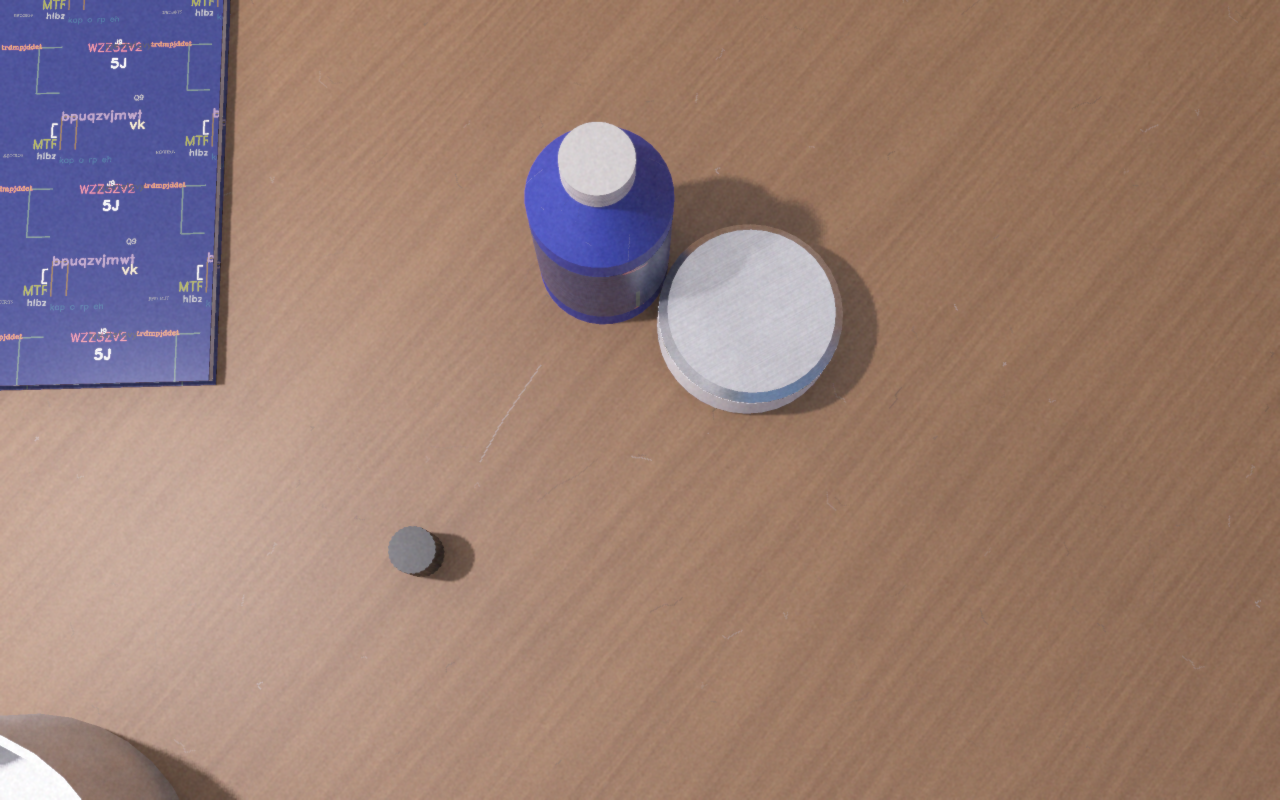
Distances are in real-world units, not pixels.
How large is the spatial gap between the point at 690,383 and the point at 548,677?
0.492 ft

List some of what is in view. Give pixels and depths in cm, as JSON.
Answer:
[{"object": "can", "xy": [748, 318], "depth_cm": 57.9}, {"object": "cap", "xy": [416, 551], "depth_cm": 56.5}]

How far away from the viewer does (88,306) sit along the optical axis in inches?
23.71

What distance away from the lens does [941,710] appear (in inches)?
22.85

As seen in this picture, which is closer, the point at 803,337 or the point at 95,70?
the point at 803,337

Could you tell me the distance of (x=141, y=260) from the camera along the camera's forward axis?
1.991 ft

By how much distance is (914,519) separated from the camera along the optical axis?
597 millimetres

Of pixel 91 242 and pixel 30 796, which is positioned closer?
pixel 30 796

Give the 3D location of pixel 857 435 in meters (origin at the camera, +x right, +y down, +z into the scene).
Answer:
(0.104, 0.017, 0.605)

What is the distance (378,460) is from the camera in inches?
23.65

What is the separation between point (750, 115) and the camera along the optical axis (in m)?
0.635

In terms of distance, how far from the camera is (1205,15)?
647 millimetres

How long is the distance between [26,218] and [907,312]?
0.428m

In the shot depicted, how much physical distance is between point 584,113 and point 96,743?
1.206 ft

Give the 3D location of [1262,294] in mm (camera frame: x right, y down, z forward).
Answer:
(304, -52, 619)

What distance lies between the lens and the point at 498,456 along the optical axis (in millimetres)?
601

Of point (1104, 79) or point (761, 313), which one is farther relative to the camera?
point (1104, 79)

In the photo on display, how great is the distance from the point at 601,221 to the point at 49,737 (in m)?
0.307
